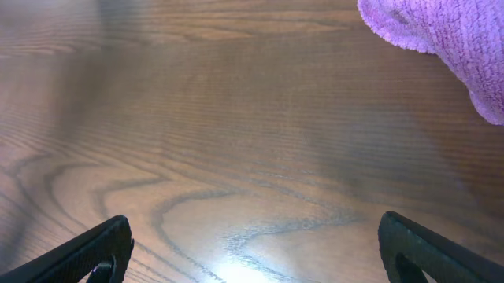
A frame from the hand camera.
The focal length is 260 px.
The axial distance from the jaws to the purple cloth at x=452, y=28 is 9.7 centimetres.
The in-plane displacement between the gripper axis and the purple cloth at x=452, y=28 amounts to 12.3 centimetres right and 6.9 centimetres up.
